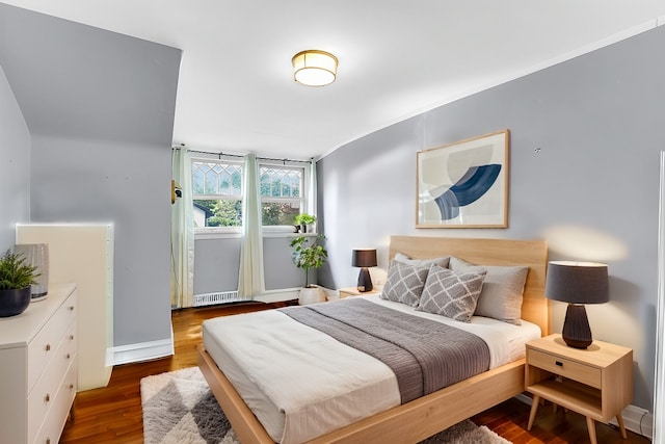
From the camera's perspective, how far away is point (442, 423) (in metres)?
1.84

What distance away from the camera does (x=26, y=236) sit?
2.54 meters

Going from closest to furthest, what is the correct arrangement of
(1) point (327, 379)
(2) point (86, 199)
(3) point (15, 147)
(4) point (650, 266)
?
(1) point (327, 379) → (4) point (650, 266) → (3) point (15, 147) → (2) point (86, 199)

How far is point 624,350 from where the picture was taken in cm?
202

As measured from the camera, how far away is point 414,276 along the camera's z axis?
9.87 feet

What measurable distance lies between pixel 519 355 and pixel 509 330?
0.56ft

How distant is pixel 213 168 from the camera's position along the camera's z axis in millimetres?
5215

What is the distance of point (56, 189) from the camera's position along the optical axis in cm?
281

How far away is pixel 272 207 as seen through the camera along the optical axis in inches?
223

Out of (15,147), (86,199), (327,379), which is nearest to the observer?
(327,379)

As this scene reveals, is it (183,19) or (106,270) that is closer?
(183,19)

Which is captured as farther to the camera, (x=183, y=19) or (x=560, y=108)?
(x=560, y=108)

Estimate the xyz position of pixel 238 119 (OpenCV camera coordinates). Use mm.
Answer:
(-1069, -1170, 3881)

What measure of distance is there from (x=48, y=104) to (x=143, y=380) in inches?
88.9

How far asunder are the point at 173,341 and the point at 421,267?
2.59m

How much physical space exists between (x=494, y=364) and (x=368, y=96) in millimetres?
2462

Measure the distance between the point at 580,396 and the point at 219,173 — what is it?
4.89 meters

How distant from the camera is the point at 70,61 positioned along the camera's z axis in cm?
242

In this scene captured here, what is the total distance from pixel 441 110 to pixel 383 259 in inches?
69.8

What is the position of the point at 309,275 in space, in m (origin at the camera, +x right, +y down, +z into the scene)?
(-0.40, 0.90, 5.81)

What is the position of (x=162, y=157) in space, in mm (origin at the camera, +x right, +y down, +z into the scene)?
(-1599, -606, 3213)

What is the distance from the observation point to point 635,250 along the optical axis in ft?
6.86
